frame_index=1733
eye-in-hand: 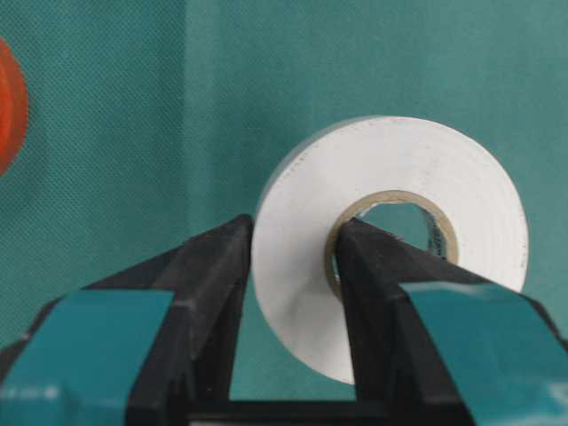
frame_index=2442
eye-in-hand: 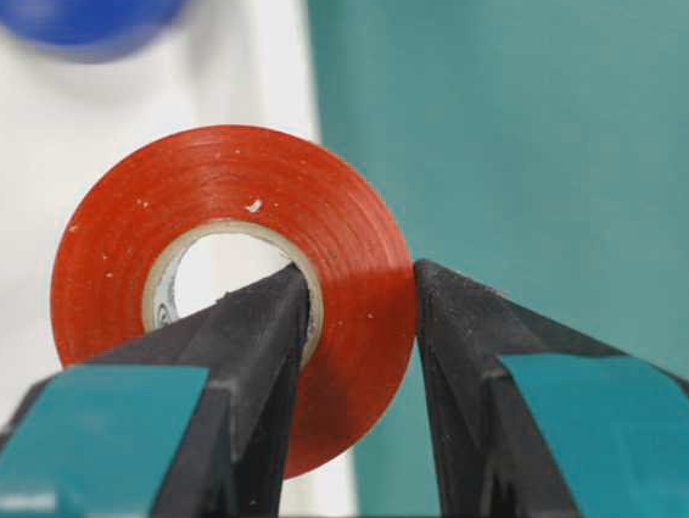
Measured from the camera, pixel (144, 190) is 13.5 centimetres away.
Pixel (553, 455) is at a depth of 7.5 centimetres.
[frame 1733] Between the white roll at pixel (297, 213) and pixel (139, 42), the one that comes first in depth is the white roll at pixel (297, 213).
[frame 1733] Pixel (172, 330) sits 8.1 centimetres from the camera.
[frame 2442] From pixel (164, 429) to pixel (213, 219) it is 6.5 centimetres.
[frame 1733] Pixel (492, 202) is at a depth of 14.4 centimetres.
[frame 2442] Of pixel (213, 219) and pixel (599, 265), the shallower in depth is pixel (213, 219).
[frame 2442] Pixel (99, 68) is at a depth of 24.2 centimetres.
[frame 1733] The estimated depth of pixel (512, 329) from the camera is 7.6 centimetres.
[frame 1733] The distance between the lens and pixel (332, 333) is 15.3 centimetres.
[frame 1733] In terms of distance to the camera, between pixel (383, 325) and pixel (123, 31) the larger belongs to pixel (123, 31).
